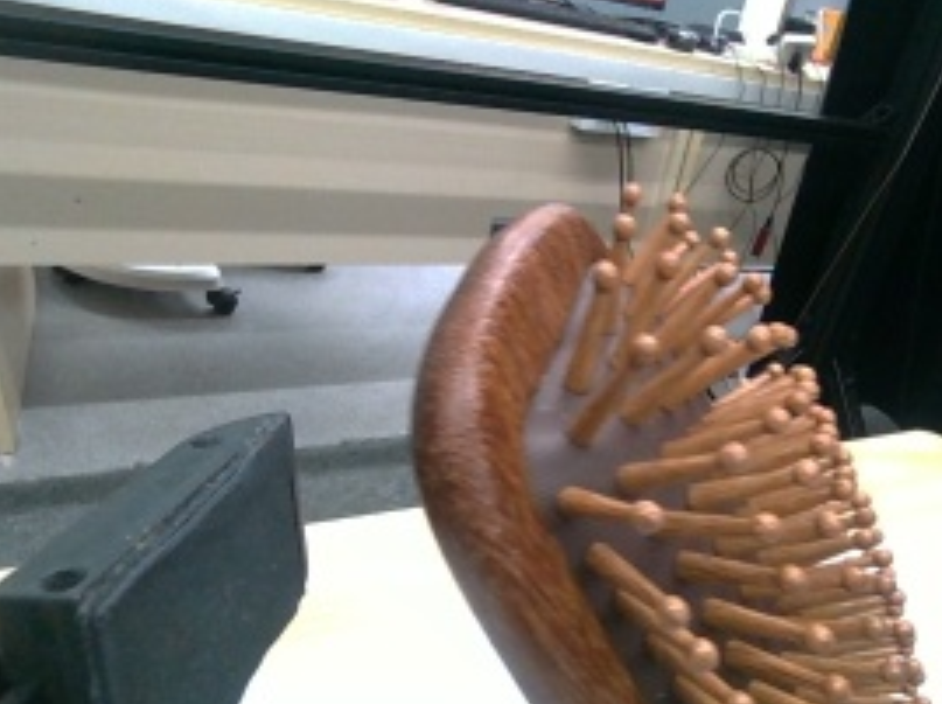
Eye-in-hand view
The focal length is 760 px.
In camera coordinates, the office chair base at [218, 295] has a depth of 67 in.
